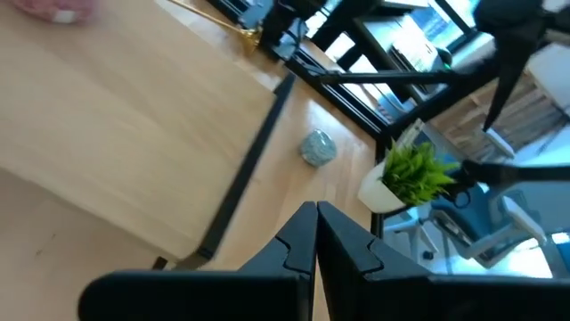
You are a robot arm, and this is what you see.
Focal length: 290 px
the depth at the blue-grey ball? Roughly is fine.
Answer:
49cm.
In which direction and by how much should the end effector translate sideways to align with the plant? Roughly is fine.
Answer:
Right 20cm.
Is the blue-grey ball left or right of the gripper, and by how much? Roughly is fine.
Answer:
Right 4cm.
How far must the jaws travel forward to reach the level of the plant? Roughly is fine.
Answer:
34cm.
